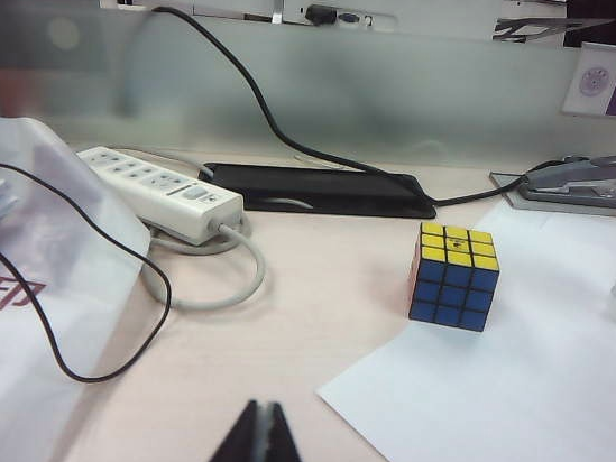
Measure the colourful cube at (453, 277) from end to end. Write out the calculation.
True size ≈ 7.6 cm
Edges: (445, 324), (462, 229)
Size in pixels = √((462 - 445)² + (324 - 229)²) = 97 px
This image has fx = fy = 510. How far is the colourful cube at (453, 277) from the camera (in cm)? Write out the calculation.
Depth = focal length · true size / size in pixels = 510 · 7.6 / 97 = 40.0 cm
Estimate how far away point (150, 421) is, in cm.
29.4
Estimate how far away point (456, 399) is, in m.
0.329
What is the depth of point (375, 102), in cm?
63.6
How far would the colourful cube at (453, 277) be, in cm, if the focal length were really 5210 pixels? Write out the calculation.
Depth = focal length · true size / size in pixels = 5210 · 7.6 / 97 = 408.2 cm
